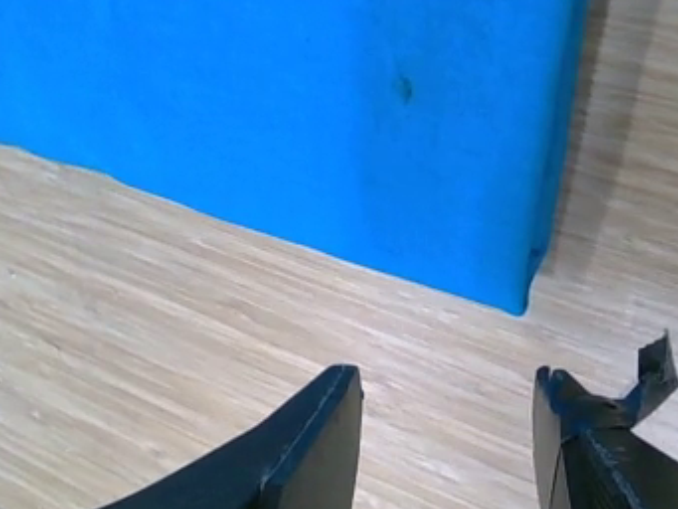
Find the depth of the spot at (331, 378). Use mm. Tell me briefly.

The camera sees the spot at (331, 378) at a depth of 134 millimetres.

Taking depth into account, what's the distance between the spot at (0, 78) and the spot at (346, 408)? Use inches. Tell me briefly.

From the spot at (0, 78) to the spot at (346, 408) it is 7.5 inches.

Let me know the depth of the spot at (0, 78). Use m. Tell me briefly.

The estimated depth of the spot at (0, 78) from the camera is 0.263 metres.

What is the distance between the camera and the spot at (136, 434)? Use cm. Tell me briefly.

The spot at (136, 434) appears at a camera distance of 32.0 centimetres.

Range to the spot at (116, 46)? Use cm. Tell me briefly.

The z-distance from the camera to the spot at (116, 46) is 23.5 centimetres.

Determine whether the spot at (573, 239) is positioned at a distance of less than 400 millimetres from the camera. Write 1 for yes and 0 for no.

1

